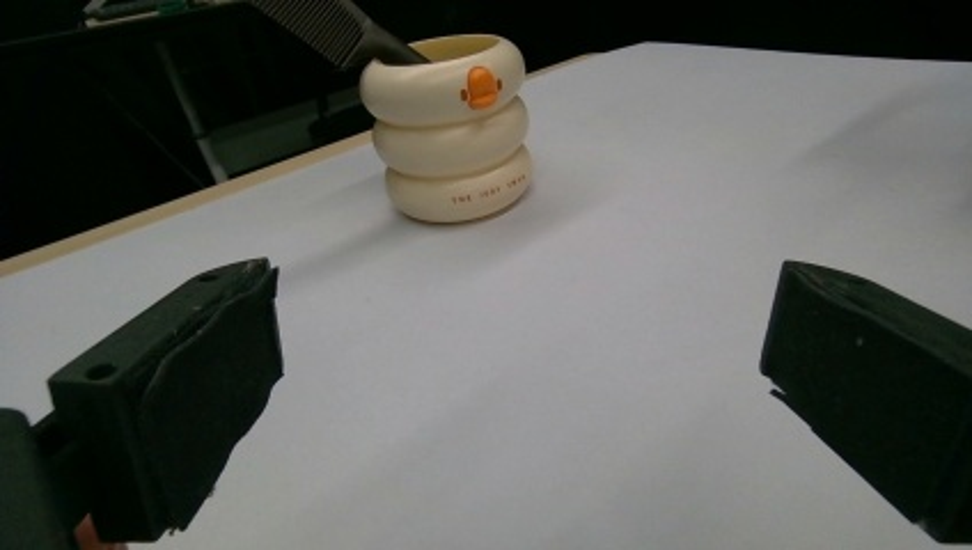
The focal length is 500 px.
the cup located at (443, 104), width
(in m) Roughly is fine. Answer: About 0.10 m, judging by the image.
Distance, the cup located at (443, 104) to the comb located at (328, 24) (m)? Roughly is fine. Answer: Just about 0.08 m.
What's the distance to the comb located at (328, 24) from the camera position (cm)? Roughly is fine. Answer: Approximately 28 cm.
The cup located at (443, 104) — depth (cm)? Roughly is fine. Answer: That's 27 cm.
